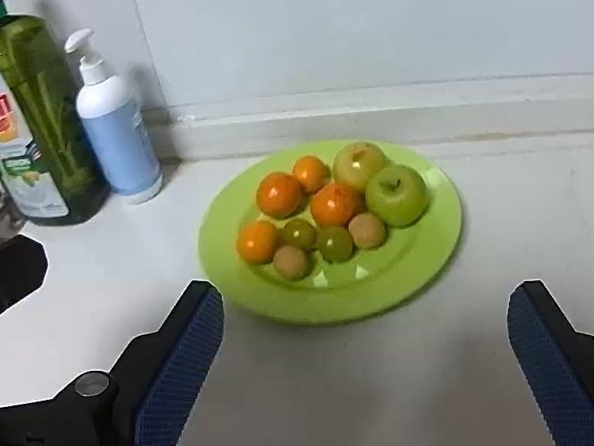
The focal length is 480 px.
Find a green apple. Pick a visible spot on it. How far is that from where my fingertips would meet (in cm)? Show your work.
Where the fingertips would meet: pixel (369, 287), depth ~ 12.9 cm
Green apple: pixel (395, 194), depth ~ 37.5 cm
Forward = object depth - fingertip depth = 37.5 - 12.9 = 24.6 cm
Right of the fingertips ~ 2.3 cm
Down from the fingertips ~ -0.6 cm
Straight-line distance = sqrt(forward**2 + right**2 + down**2) = sqrt(24.6**2 + 2.3**2 + (-0.6)**2) = 24.7 cm
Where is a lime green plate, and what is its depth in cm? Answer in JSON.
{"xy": [378, 278], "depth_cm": 34.7}
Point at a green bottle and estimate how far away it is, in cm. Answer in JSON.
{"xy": [17, 84], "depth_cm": 35.6}
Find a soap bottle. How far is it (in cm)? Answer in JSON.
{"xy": [109, 109], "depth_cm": 40.7}
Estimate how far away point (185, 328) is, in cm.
9.7
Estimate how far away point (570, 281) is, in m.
0.33
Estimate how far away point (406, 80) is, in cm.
48.7
